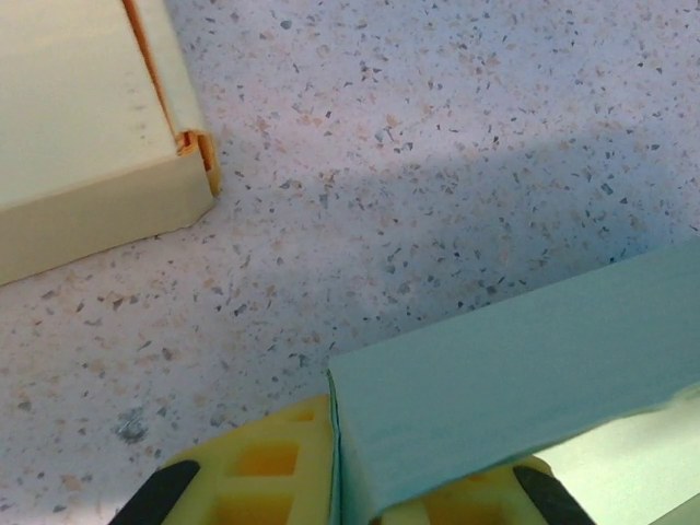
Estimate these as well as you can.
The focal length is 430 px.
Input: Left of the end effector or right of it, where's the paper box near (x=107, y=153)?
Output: Left
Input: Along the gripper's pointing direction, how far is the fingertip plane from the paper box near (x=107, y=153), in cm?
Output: 1.0 cm
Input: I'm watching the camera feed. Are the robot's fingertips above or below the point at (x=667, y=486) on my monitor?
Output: Above
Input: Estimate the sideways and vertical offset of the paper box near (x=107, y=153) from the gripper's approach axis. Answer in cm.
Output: 4.6 cm to the left and 5.5 cm up
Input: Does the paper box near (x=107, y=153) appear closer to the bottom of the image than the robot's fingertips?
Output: No
